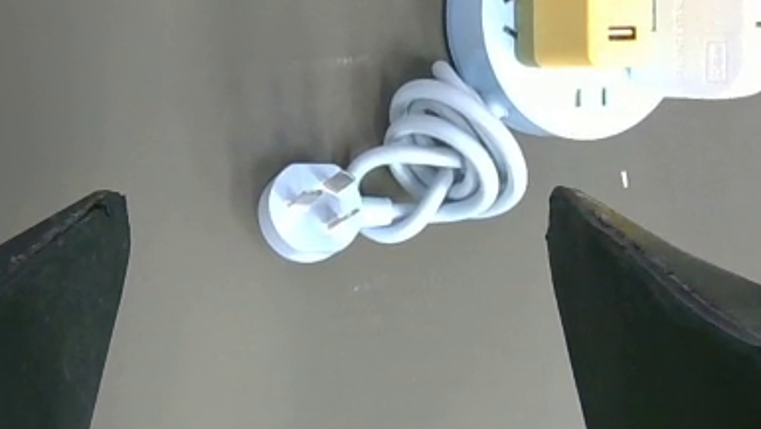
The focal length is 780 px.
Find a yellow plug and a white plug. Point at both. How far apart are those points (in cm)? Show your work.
Yellow plug: at (586, 0), depth ≈ 25.3 cm
White plug: at (712, 40), depth ≈ 26.8 cm
Gap across the image ≈ 5.1 cm
Depth gap = 26.8 − 25.3 = 1.5 cm
Straight-line distance = √(gap across the image² + depth gap²) = √(5.1² + 1.5²) = 5.3 cm
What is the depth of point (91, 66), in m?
0.275
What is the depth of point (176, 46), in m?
0.284
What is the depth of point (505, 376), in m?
0.341
